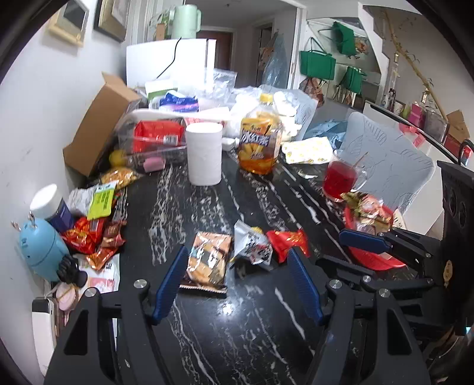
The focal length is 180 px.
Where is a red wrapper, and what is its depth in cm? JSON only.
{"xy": [282, 241], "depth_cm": 26.8}
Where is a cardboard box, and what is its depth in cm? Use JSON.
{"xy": [114, 99], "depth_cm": 29.4}
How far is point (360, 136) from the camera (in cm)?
60.0
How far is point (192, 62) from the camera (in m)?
0.77
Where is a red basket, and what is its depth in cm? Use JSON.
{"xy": [372, 261], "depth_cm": 24.0}
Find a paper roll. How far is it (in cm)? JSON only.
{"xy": [203, 136], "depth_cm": 33.3}
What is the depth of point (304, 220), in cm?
34.5
